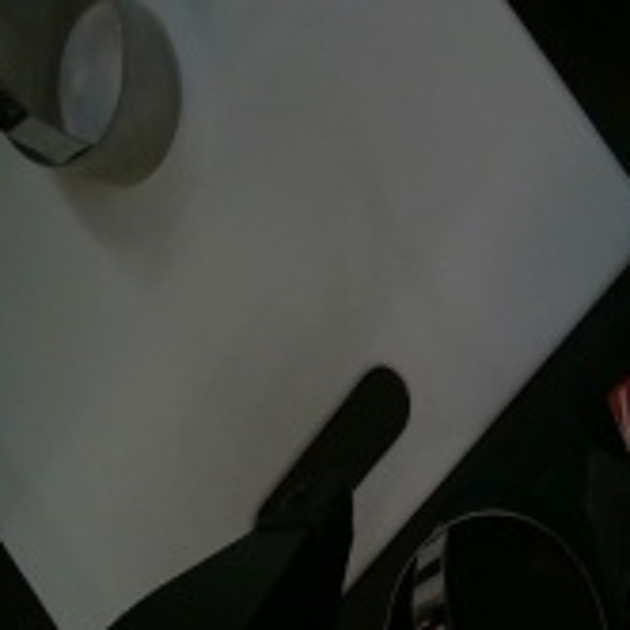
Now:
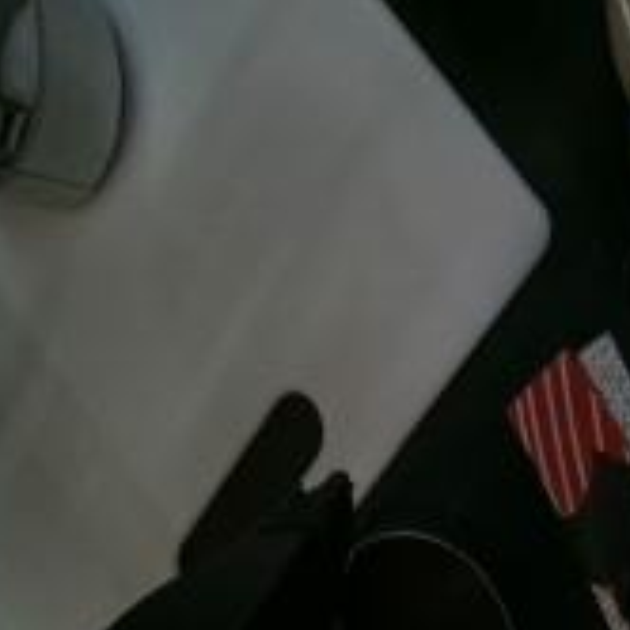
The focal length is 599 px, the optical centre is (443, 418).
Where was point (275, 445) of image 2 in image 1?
[363, 417]
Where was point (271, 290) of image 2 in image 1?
[366, 264]
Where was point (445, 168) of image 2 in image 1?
[549, 157]
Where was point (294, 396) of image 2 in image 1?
[381, 370]
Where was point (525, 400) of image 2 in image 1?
[629, 390]
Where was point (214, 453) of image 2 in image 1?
[301, 420]
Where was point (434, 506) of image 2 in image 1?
[519, 487]
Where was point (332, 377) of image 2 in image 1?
[423, 354]
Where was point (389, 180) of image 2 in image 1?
[491, 164]
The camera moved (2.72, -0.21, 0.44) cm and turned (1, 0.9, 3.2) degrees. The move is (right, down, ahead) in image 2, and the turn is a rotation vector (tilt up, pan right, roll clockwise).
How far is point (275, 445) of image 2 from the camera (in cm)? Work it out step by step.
In image 1: (363, 417)
Lens distortion: small
With the camera's turn undone = (363, 417) rotated by (-1, -0.9, -3.2) degrees = (354, 432)
Disparity in x = 354 − 275 = 79 px
Pixels from centre = 354 − 443 = -89 px
Depth = (focal length × move right − pixels from centre × move ahead) / disparity = (599 × 2.72 − (-89) × 0.44) / 79 = (1629.28 − (-39.16)) / 79 = 1668.44 / 79 = 21.1 cm
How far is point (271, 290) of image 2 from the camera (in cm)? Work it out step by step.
In image 1: (366, 264)
Lens distortion: small, but non-square pixels can throw off triangulation
Depth by eye ≈ 20.6 cm
